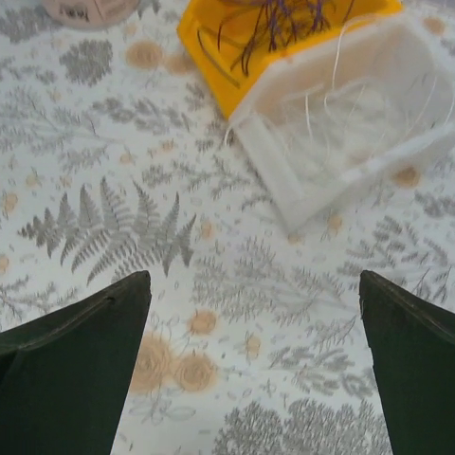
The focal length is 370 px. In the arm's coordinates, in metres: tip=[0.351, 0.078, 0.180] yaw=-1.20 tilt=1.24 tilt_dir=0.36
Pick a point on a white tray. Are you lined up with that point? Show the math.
White tray: pixel (271, 185)
Where the gripper would land if lowered straight down: (250, 328)
Offset right in the image: about 0.017 m
Offset up in the image: about 0.116 m
Image right, in the arm's axes = (cos(yaw), sin(yaw)) = (cos(-1.20), sin(-1.20)) = (0.362, -0.932)
Image up, in the arm's axes = (-sin(yaw), cos(yaw)) = (0.932, 0.362)
Move = offset right * image right + offset up * image up = 0.017 * (0.362, -0.932) + 0.116 * (0.932, 0.362) = (0.114, 0.026) m
New position = tip + move = (0.351, 0.078) + (0.114, 0.026) = (0.465, 0.104) m
Distance to move = sqrt(0.114^2 + 0.026^2) = 0.117 m
Lined up (within 0.02 m)? 0.117 >= 0.02, so no
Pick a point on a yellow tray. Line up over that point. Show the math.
Yellow tray: pixel (208, 52)
Where the gripper would land if lowered straight down: (250, 328)
Offset right in the image: about -0.041 m
Offset up in the image: about 0.247 m
Image right, in the arm's axes = (cos(yaw), sin(yaw)) = (cos(-1.20), sin(-1.20)) = (0.362, -0.932)
Image up, in the arm's axes = (-sin(yaw), cos(yaw)) = (0.932, 0.362)
Move = offset right * image right + offset up * image up = -0.041 * (0.362, -0.932) + 0.247 * (0.932, 0.362) = (0.215, 0.128) m
New position = tip + move = (0.351, 0.078) + (0.215, 0.128) = (0.566, 0.206) m
Distance to move = sqrt(0.215^2 + 0.128^2) = 0.250 m
Lined up already (within 0.02 m)? 0.250 >= 0.02, so no
